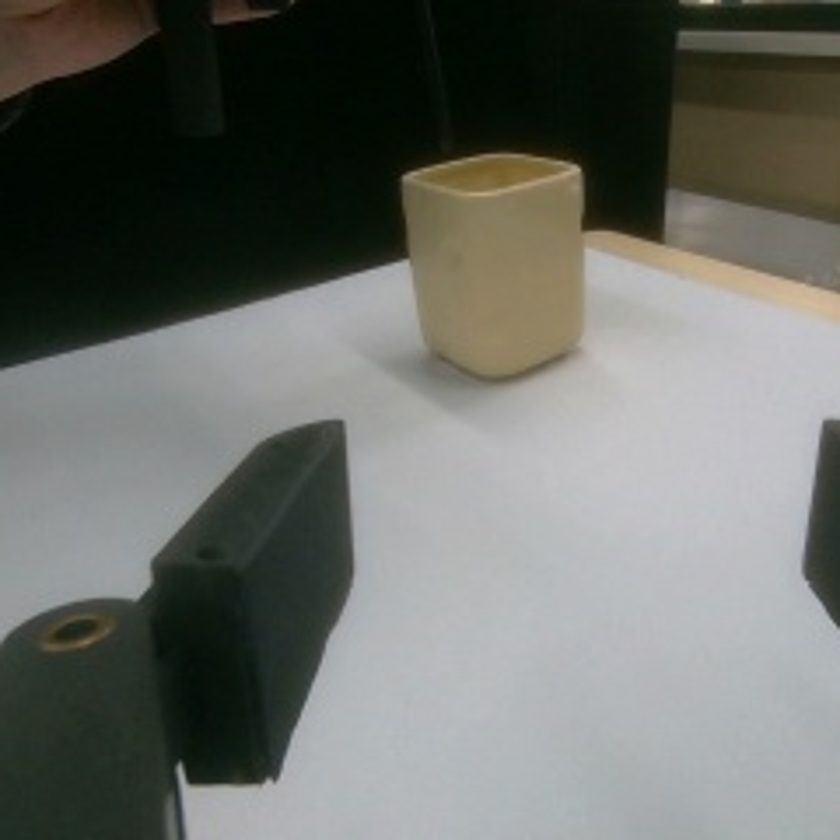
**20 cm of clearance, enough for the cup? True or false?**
true

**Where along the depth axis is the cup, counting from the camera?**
roughly 39.1 cm

